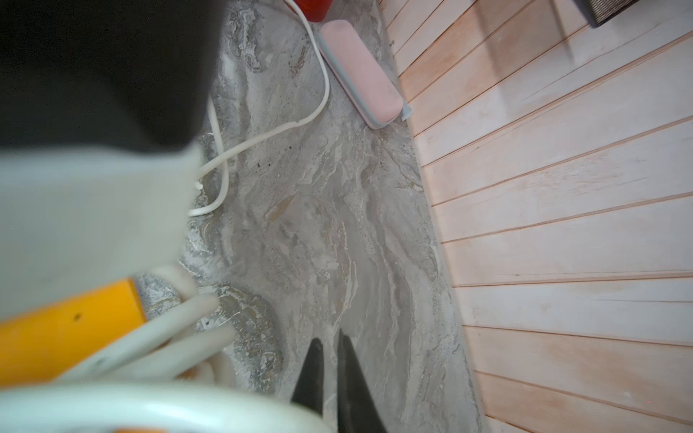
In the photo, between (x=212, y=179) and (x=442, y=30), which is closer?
(x=212, y=179)

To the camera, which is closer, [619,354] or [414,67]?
[619,354]

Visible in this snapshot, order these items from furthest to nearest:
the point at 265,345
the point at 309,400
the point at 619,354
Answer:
the point at 619,354 → the point at 265,345 → the point at 309,400

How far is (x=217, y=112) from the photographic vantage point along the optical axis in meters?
0.29

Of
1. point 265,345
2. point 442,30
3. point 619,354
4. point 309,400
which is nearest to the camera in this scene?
point 309,400

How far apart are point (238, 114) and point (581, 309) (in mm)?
501

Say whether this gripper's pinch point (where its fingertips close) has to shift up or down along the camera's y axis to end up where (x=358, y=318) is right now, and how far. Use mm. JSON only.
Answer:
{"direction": "down", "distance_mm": 78}

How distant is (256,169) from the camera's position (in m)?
0.30

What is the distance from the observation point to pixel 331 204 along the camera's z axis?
1.127 feet

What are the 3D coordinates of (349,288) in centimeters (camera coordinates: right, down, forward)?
(2.3, 9.4, 32.4)

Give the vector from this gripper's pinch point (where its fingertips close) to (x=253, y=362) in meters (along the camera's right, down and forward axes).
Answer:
(-0.082, 0.092, 0.153)

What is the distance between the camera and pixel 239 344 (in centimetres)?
24.6

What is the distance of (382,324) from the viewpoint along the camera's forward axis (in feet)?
1.10

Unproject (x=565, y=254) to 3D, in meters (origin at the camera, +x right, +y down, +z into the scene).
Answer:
(0.315, 0.052, 0.327)

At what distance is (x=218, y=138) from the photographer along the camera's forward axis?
0.945ft

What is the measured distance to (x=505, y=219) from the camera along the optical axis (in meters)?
0.38

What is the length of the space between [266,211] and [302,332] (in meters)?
0.14

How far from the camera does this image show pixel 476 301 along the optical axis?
0.42 meters

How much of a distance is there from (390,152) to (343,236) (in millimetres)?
182

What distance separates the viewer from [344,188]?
362mm

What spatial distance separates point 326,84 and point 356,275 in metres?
0.28

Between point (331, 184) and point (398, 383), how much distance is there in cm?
26.9

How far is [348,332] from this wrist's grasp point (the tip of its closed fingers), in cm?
23.1

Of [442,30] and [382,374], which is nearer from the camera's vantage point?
[382,374]

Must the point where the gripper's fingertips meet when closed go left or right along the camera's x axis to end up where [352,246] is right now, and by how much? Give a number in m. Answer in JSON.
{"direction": "right", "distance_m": 0.027}

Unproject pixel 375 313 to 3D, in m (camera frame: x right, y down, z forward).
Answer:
(0.059, 0.128, 0.334)

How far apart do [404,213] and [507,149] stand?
182mm
